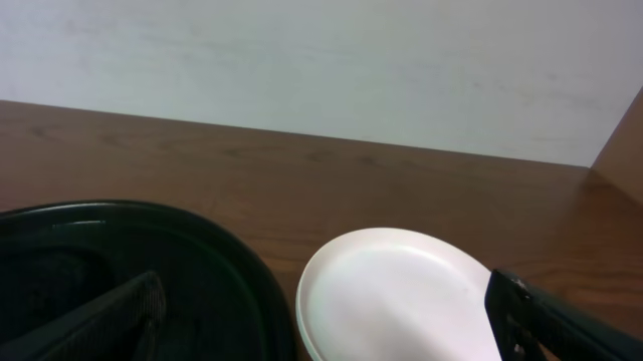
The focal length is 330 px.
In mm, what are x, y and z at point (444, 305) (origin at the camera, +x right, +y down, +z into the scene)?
(117, 117, 300)

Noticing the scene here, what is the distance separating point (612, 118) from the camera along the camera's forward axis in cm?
58.5

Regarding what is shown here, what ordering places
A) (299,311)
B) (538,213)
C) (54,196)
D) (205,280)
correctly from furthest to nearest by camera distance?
(538,213)
(54,196)
(205,280)
(299,311)

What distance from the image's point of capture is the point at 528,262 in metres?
0.37

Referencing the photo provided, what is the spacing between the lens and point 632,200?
0.54m

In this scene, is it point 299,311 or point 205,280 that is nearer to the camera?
point 299,311

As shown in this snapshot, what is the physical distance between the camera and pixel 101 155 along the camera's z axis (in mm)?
463

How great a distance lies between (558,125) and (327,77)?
43.5cm

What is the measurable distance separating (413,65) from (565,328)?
54.4cm

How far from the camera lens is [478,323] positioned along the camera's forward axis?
0.29 meters

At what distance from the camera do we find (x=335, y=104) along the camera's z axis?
0.59m

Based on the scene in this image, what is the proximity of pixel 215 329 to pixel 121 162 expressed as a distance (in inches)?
12.28

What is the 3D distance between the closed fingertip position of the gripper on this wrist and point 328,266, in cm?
22.5

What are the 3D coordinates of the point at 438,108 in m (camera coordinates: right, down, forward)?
(0.216, -0.127, 0.586)

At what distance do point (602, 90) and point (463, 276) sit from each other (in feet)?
1.62

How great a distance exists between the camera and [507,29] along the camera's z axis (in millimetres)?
517

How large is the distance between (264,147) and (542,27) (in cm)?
48.6

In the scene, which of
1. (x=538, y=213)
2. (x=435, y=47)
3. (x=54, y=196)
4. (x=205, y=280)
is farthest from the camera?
(x=435, y=47)

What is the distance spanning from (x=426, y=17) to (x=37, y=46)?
0.65 m

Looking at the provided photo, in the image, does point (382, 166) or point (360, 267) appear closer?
point (360, 267)

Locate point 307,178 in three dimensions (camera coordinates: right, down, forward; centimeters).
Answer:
(-1.5, 0.0, 47.7)

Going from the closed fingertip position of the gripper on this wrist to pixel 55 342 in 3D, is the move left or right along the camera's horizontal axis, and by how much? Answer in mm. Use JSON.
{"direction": "left", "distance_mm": 48}

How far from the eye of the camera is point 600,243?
16.65 inches

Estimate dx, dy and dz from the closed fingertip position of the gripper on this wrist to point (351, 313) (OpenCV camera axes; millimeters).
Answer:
(29, 82, 189)

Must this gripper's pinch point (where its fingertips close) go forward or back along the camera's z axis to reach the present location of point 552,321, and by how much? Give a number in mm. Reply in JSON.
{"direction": "back", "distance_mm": 26}

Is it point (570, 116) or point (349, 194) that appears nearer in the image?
point (349, 194)

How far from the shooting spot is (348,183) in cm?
47.9
